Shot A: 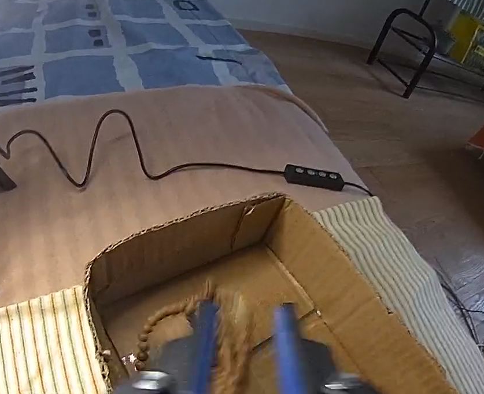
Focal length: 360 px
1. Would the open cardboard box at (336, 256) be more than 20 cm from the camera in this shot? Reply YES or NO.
YES
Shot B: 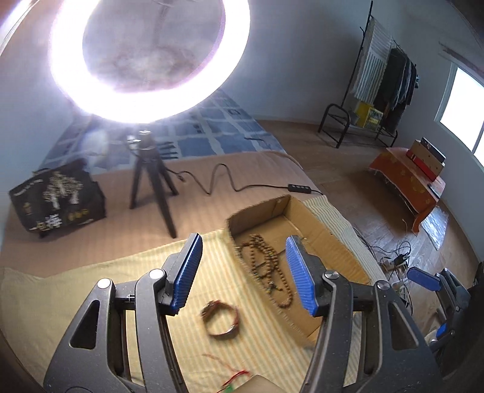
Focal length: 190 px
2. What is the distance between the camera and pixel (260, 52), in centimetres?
Approximately 129.2 cm
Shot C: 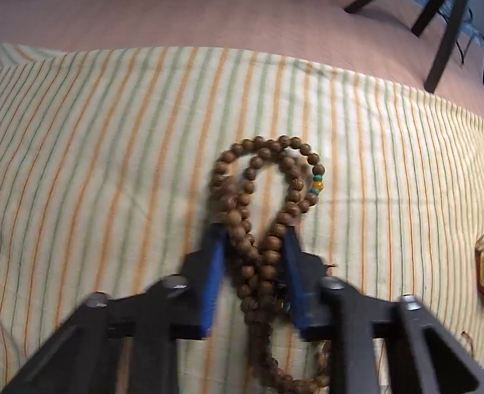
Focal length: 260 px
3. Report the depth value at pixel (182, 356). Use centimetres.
Approximately 10.1 cm
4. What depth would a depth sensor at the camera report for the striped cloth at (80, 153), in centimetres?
Approximately 12.0 cm
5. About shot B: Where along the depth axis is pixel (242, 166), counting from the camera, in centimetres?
Approximately 54.4 cm
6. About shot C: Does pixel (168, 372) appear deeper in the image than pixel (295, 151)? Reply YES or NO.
NO
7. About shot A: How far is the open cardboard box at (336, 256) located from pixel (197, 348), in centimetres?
Approximately 18.5 cm
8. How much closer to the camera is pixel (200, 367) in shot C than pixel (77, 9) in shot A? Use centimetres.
55.4 cm
